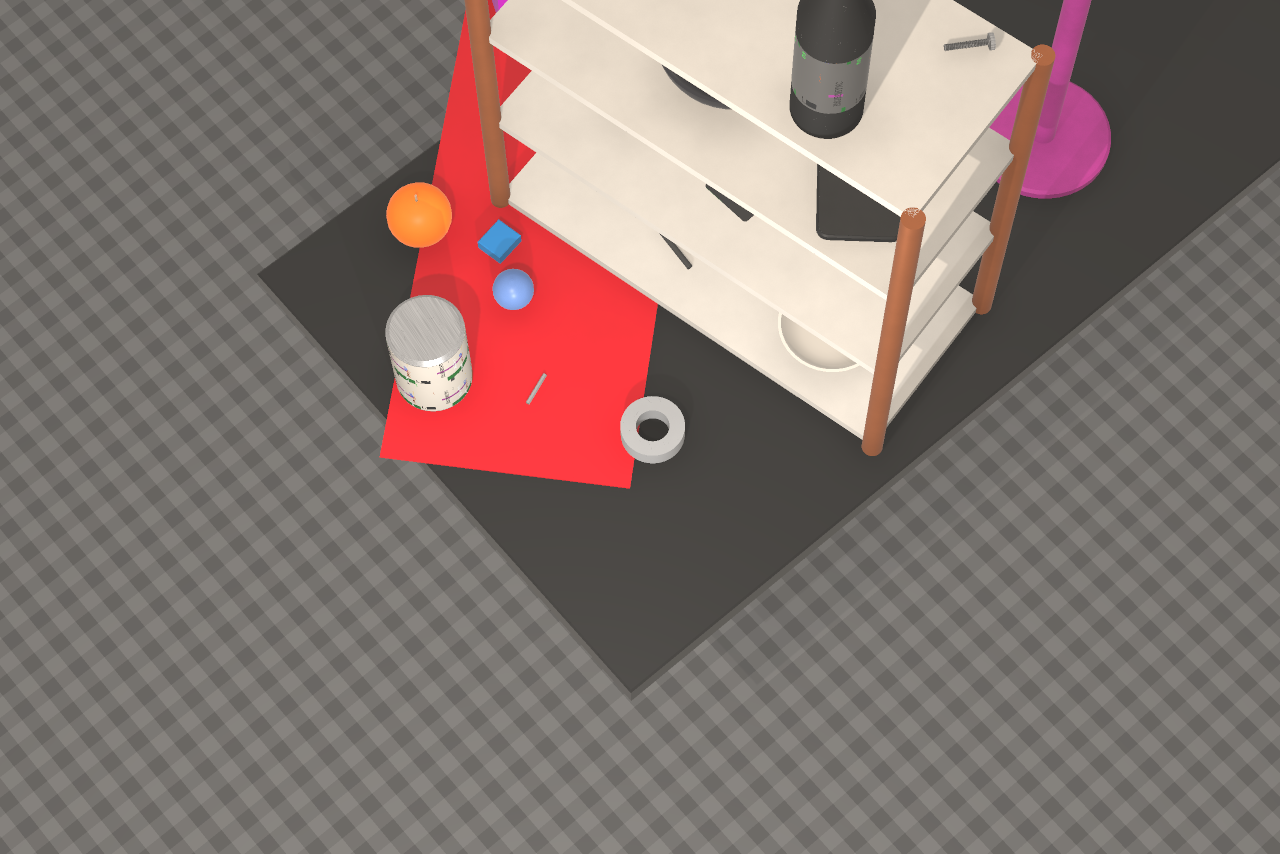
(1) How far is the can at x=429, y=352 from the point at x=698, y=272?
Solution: 0.30 m
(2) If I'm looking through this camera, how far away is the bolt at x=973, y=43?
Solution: 2.12 m
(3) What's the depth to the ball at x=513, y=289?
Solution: 2.52 m
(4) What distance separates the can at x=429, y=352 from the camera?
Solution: 2.42 m
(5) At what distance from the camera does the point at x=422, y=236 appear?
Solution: 2.54 m
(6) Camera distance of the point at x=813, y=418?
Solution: 2.51 m
